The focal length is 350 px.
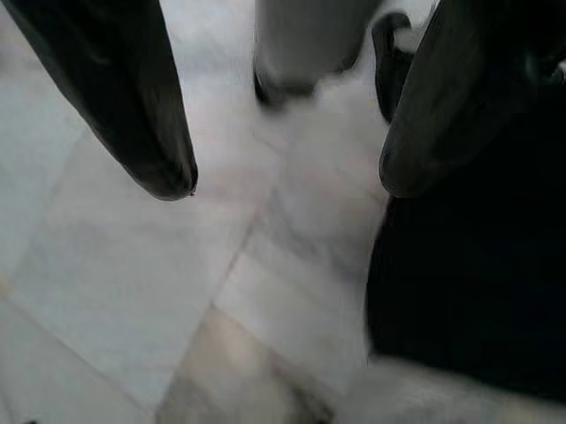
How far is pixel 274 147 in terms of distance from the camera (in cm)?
56.1

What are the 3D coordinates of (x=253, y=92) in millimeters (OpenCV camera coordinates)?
(-43, -198, 547)

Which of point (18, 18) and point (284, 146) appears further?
point (284, 146)

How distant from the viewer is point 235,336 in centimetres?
55.9

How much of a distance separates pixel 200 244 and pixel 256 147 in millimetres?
178

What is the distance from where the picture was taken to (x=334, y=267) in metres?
0.569

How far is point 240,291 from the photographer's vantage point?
1.836 ft

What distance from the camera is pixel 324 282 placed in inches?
22.34

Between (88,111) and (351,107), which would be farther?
(351,107)

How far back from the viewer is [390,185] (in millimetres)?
102

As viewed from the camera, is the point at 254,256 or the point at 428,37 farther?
the point at 254,256

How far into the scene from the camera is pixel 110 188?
0.546 metres

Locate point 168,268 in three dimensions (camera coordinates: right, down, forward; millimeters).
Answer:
(-178, 81, 554)

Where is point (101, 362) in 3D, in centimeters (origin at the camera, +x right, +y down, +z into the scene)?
(-28.3, 22.8, 54.7)

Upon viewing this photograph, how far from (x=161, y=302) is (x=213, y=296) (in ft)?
0.272

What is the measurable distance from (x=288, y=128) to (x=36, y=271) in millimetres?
456

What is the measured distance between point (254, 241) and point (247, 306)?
10.4cm

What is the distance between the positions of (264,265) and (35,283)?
1.179ft

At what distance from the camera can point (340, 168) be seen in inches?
22.37

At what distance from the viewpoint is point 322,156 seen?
56.7cm

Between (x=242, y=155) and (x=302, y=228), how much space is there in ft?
0.491
